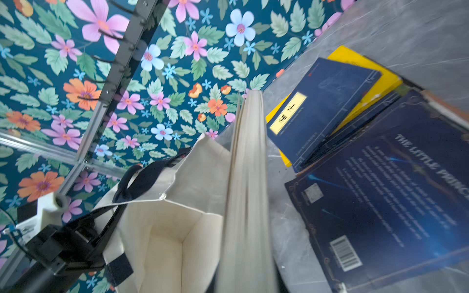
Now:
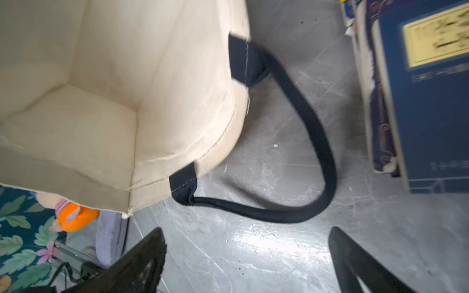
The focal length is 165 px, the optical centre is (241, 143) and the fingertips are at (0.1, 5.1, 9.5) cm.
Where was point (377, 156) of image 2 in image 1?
[331, 284]
